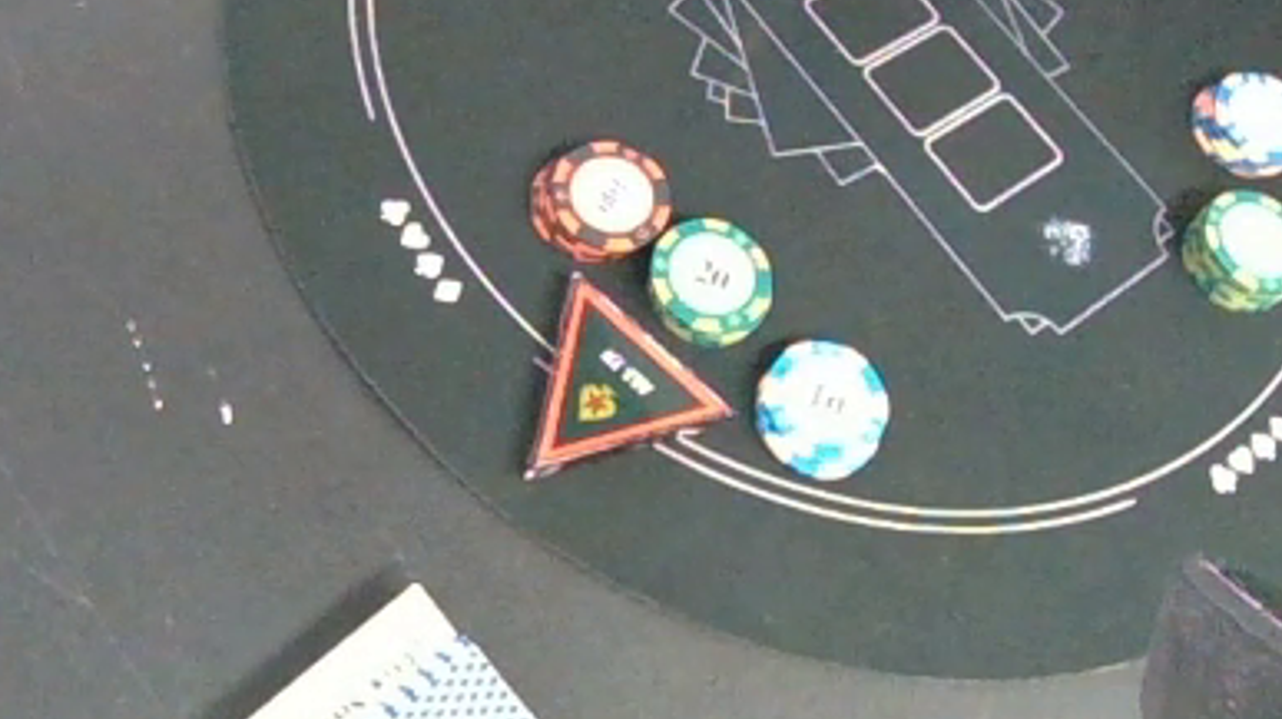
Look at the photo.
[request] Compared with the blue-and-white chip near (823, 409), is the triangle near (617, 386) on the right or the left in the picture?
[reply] left
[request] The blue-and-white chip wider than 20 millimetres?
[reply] yep
